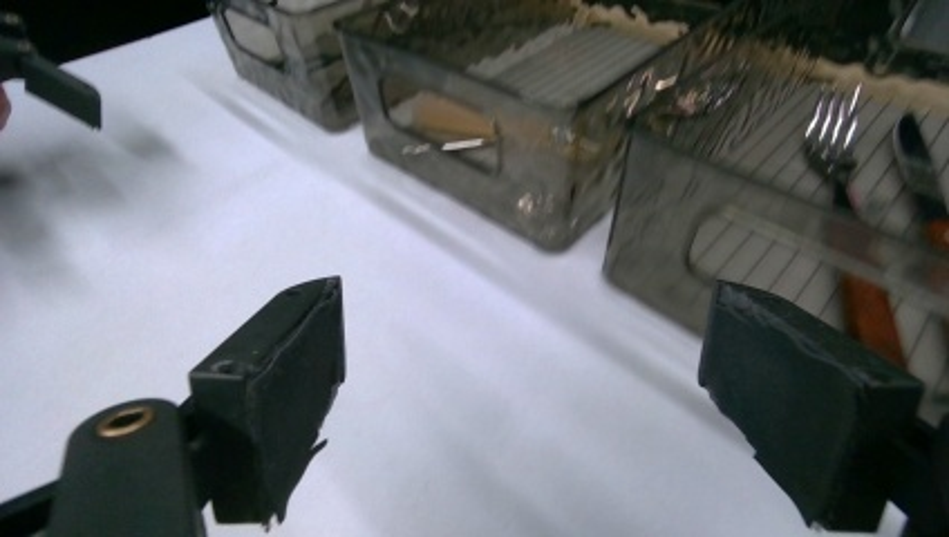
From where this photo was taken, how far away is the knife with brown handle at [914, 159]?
Roughly 26.2 cm.

